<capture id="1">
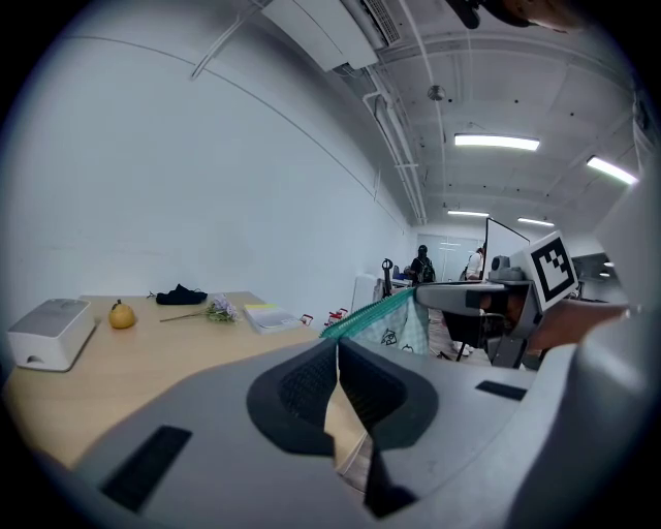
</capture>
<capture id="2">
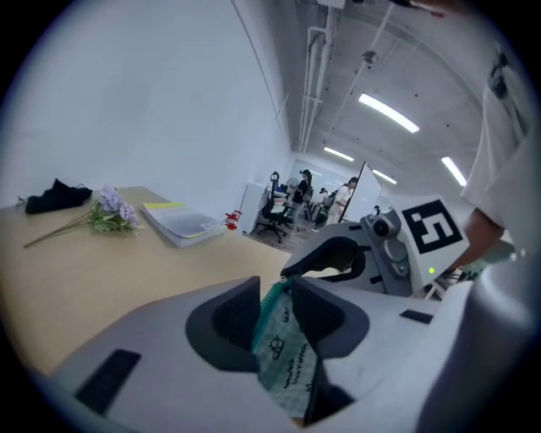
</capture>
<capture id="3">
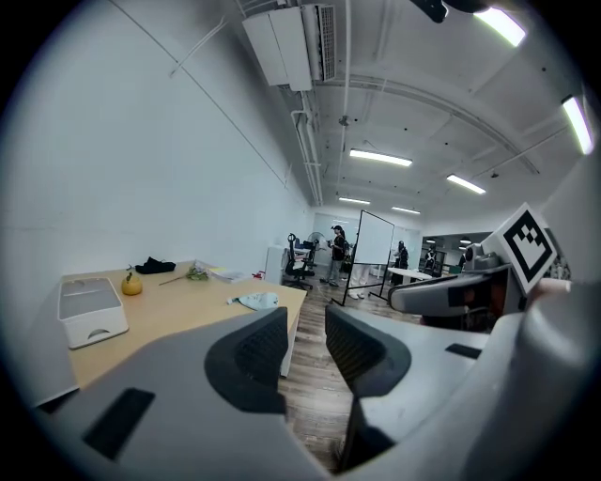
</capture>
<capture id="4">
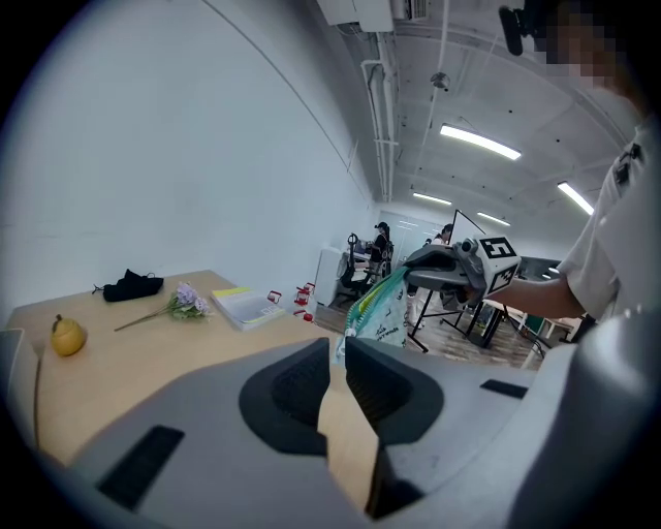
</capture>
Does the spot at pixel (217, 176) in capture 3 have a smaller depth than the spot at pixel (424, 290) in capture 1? no
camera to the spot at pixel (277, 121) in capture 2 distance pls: 2.14 meters
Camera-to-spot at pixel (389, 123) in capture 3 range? 2.15 meters
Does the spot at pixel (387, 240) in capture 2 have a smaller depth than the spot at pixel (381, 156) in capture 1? yes
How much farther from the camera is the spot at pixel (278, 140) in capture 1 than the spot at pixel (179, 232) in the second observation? 0.69 meters
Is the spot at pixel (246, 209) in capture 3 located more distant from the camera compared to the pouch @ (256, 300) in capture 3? yes
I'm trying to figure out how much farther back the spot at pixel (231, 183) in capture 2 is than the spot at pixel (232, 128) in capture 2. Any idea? 0.43 meters
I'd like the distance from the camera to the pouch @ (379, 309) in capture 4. 0.22 meters
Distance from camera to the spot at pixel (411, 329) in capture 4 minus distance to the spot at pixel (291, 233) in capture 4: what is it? 0.63 meters
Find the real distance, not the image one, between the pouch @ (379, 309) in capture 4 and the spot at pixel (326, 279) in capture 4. 2.10 meters
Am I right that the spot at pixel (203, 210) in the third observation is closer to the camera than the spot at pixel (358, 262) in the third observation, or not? yes
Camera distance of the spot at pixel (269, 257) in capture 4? 1.27 meters
